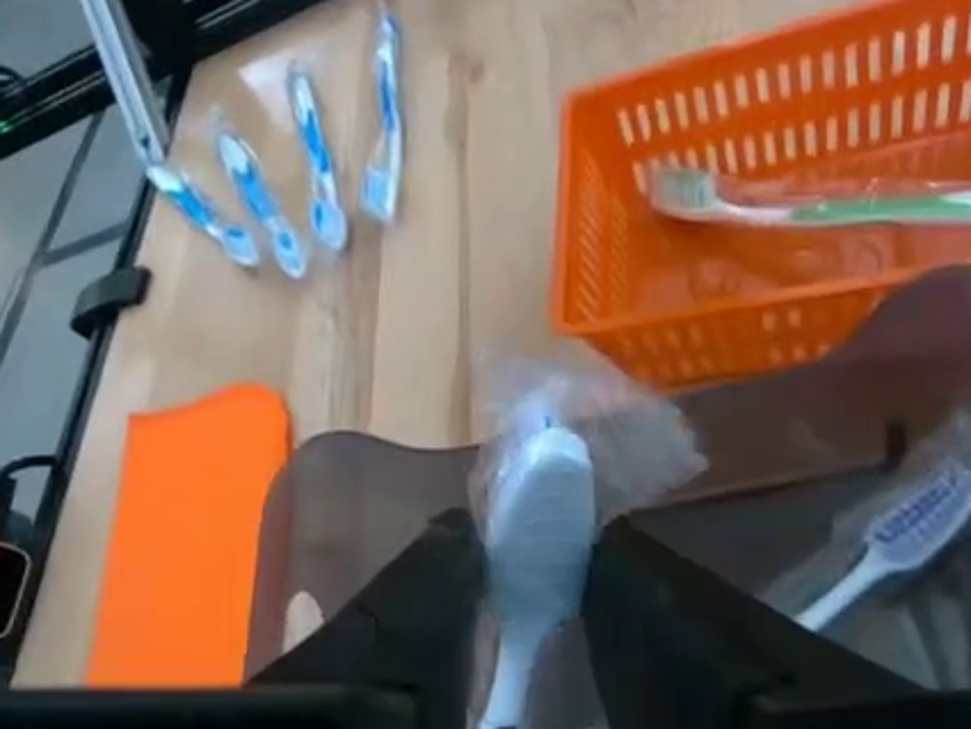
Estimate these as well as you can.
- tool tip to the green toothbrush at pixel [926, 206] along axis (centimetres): 11
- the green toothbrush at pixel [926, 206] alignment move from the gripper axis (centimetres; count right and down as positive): [+12, -4]
